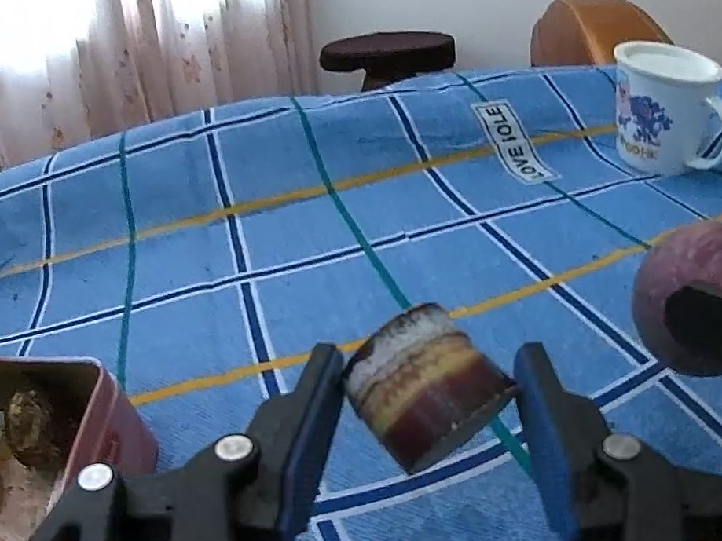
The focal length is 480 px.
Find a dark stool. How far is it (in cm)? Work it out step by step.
Pixel: (387, 53)
Edges: (323, 70), (455, 46)
Apparent size = √((455 - 323)² + (70 - 46)²) = 134 px
Real size ≈ 57.2 cm
Depth = focal length · real size / apparent size = 480 · 57.2 / 134 = 204.9 cm
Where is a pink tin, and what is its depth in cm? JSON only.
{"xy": [116, 415], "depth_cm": 14.3}
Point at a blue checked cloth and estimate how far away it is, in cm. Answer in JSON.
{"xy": [207, 265], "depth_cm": 28.3}
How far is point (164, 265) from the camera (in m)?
0.282
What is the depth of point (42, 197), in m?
0.297
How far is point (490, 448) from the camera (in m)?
0.171
